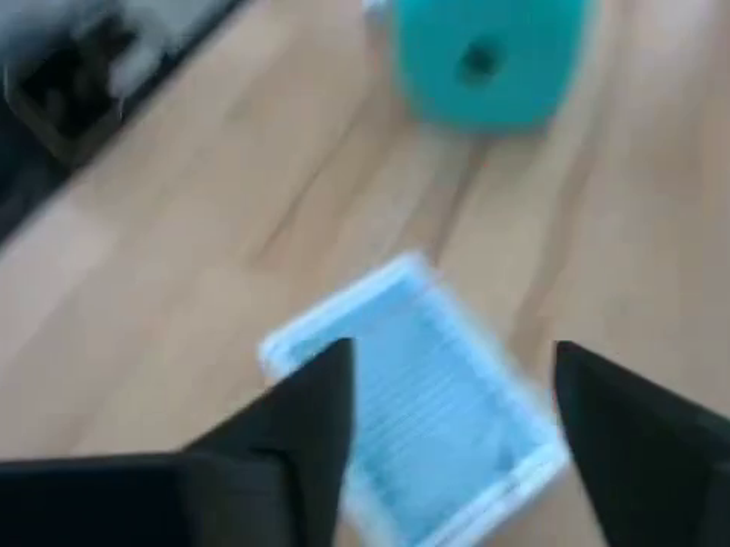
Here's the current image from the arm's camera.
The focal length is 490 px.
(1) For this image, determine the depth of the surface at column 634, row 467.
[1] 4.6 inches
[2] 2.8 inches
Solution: 2
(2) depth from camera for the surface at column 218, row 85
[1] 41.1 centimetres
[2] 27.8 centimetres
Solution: 2
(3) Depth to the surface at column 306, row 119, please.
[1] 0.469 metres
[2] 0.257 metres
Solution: 2
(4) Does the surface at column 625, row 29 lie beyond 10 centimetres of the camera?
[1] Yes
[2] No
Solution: 1
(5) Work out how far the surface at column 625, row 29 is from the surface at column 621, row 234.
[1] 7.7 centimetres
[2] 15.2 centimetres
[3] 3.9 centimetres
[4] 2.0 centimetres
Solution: 2
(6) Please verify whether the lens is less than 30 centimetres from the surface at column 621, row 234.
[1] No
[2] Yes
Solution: 2
